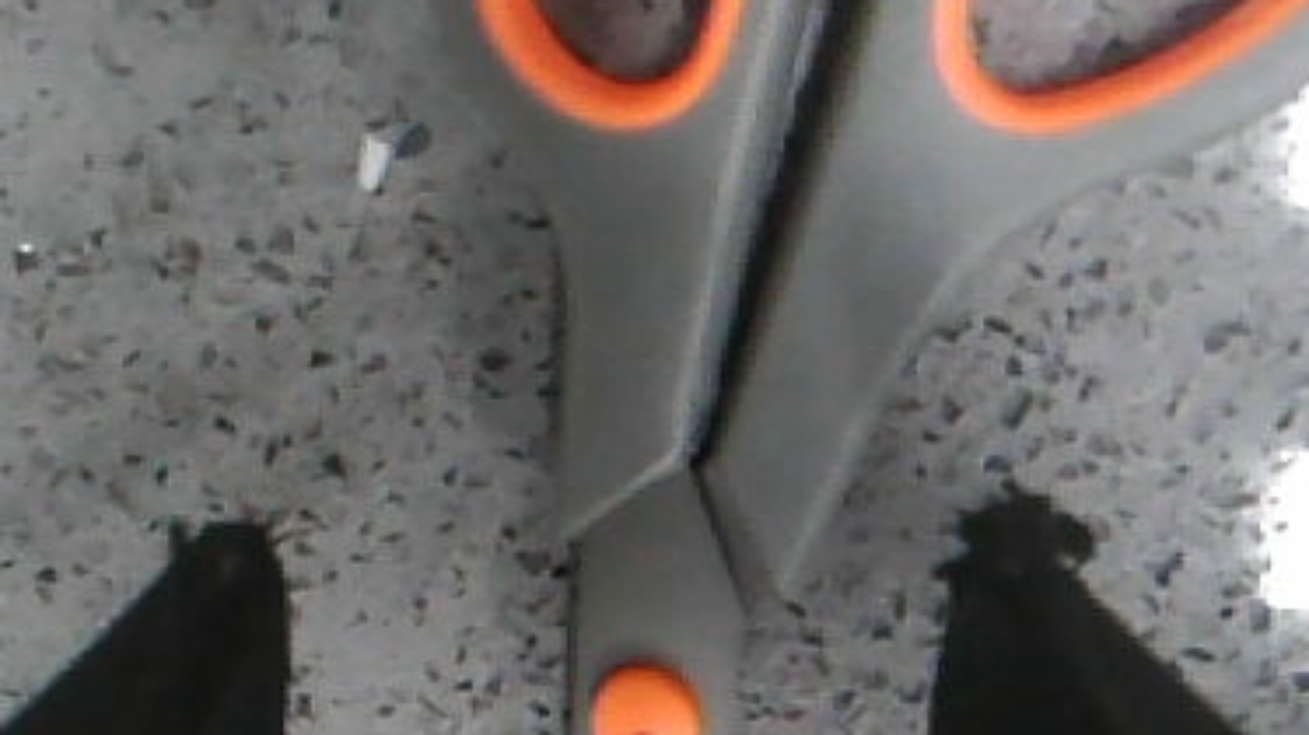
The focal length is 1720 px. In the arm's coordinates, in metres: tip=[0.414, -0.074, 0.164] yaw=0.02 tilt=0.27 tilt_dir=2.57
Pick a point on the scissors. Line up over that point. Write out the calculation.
Scissors: pixel (768, 243)
Going straight down, the gripper lands at: (694, 465)
Gap right in the picture: about 0.005 m
Gap up in the picture: about 0.020 m
Picture right, in the arm's axes = (cos(yaw), sin(yaw)) = (cos(0.02), sin(0.02)) = (1.000, 0.020)
Picture up, in the arm's axes = (-sin(yaw), cos(yaw)) = (-0.020, 1.000)
Move = gap right * picture right + gap up * picture up = 0.005 * (1.000, 0.020) + 0.020 * (-0.020, 1.000) = (0.005, 0.020) m
New position = tip + move = (0.414, -0.074) + (0.005, 0.020) = (0.419, -0.054) m
Distance to move = sqrt(0.005^2 + 0.020^2) = 0.021 m
Lined up to begin with (within 0.02 m)? 0.021 >= 0.02, so no
